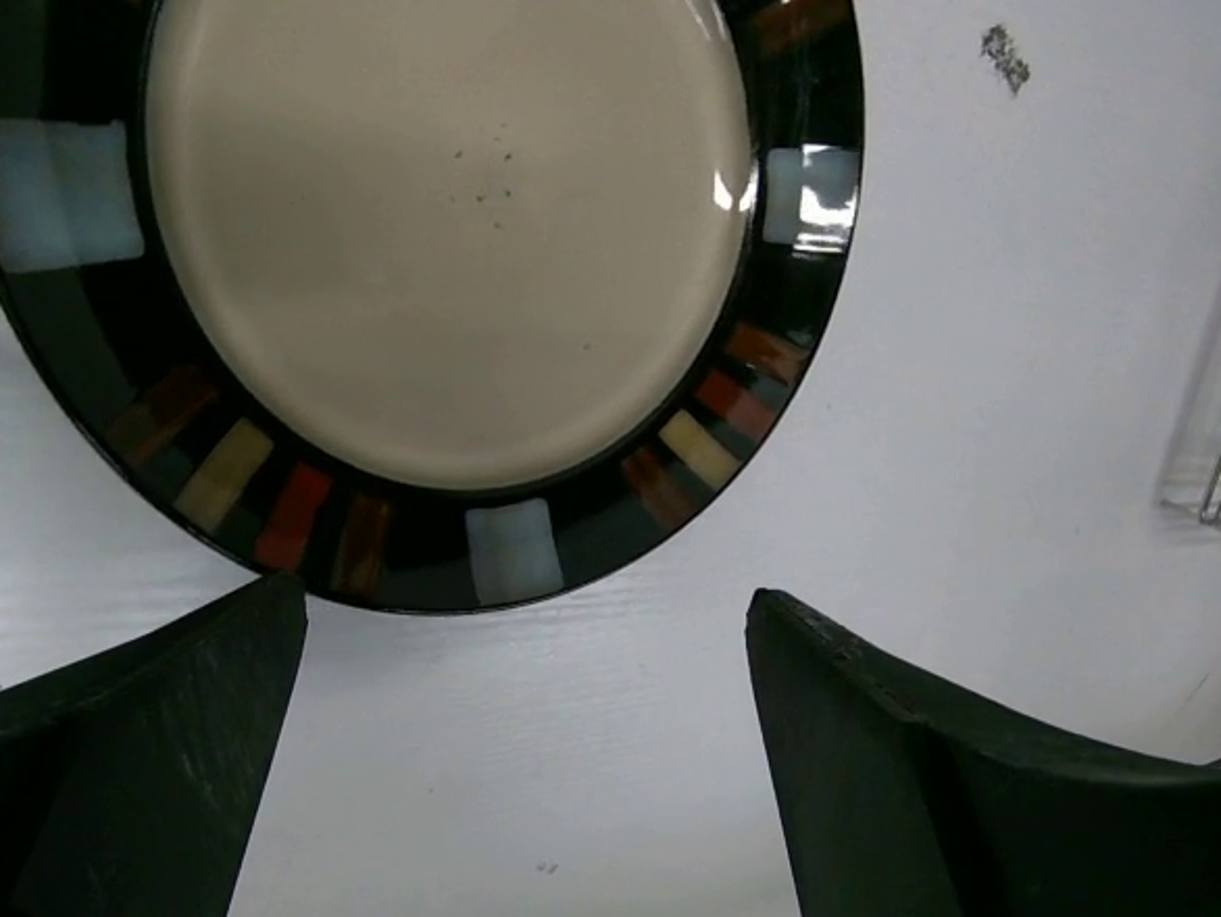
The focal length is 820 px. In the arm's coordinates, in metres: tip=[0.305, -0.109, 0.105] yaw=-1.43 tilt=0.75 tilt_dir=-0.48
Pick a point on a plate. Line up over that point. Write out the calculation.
Plate: at (482, 459)
Where the gripper would land: (393, 497)
Error right in the image ≈ 0.027 m
Error up in the image ≈ 0.006 m
Image right, in the arm's axes = (cos(yaw), sin(yaw)) = (cos(-1.43), sin(-1.43)) = (0.140, -0.990)
Image up, in the arm's axes = (-sin(yaw), cos(yaw)) = (0.990, 0.140)
Move = error right · image right + error up · image up = 0.027 · (0.140, -0.990) + 0.006 · (0.990, 0.140) = (0.010, -0.026) m
Goal = tip + move = (0.305, -0.109) + (0.010, -0.026) = (0.315, -0.135) m
Length of the move = √(0.010² + (-0.026)²) = 0.028 m
Lined up already (within 0.02 m)? 0.028 ≥ 0.02, so no
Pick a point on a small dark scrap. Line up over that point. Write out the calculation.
Small dark scrap: at (997, 46)
Where the gripper would land: (393, 497)
Error right in the image ≈ 0.228 m
Error up in the image ≈ 0.133 m
Image right, in the arm's axes = (cos(yaw), sin(yaw)) = (cos(-1.43), sin(-1.43)) = (0.140, -0.990)
Image up, in the arm's axes = (-sin(yaw), cos(yaw)) = (0.990, 0.140)
Move = error right · image right + error up · image up = 0.228 · (0.140, -0.990) + 0.133 · (0.990, 0.140) = (0.164, -0.207) m
Goal = tip + move = (0.305, -0.109) + (0.164, -0.207) = (0.469, -0.316) m
Length of the move = √(0.164² + (-0.207)²) = 0.264 m
Lined up already (within 0.02 m)? 0.264 ≥ 0.02, so no
